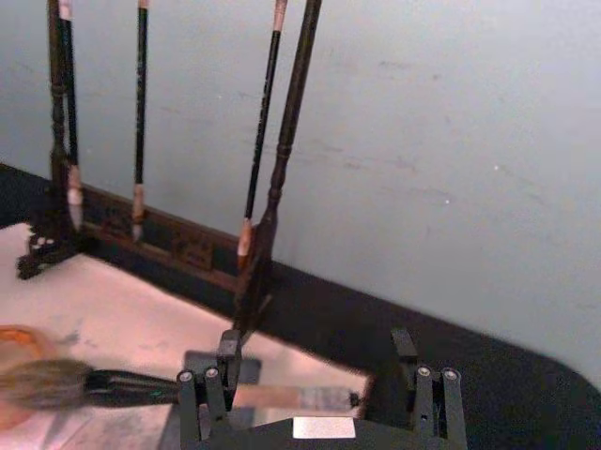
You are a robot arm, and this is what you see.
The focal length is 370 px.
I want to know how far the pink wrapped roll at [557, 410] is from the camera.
Not in this picture.

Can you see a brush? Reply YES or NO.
YES.

